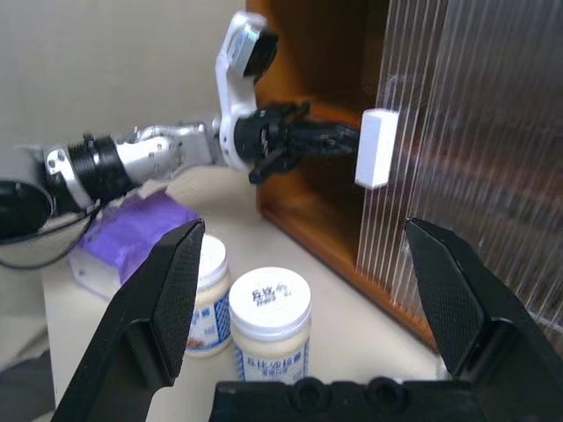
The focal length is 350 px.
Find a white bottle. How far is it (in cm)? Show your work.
Pixel: (268, 298)
Edges: (231, 325), (310, 325)
Size in the image = 310 - 231 = 79 px
Physical size ≈ 5.2 cm
Distance = focal length * physical size / size in the image = 350 * 5.2 / 79 = 23.0 cm
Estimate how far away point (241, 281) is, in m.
0.244
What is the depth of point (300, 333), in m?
0.226
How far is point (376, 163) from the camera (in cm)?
25.9
